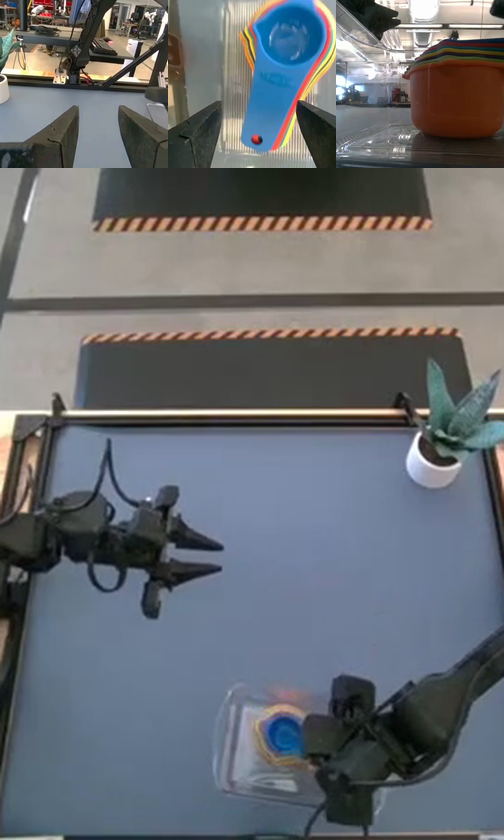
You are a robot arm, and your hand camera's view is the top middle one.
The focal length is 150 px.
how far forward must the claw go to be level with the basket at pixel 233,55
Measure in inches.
around 4.1 inches
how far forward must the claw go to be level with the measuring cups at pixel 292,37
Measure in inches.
around 2.1 inches
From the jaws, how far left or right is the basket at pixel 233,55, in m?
0.032 meters left
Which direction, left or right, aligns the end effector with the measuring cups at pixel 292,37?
right
